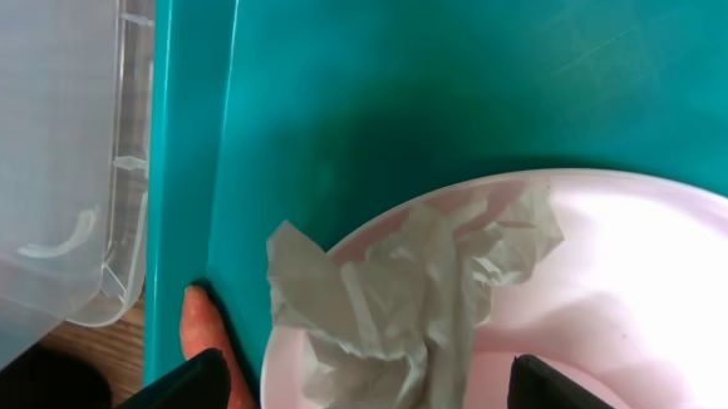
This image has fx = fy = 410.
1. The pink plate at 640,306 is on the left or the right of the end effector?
Right
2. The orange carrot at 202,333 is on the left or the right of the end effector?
Left
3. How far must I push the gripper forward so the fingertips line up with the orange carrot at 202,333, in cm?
4.7 cm
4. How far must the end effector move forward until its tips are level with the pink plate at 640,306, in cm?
3.0 cm
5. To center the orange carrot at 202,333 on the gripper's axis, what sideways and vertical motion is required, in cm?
6.1 cm to the left; 2.9 cm down
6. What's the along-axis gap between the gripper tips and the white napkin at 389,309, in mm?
8 mm
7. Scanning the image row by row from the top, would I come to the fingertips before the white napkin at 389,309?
No
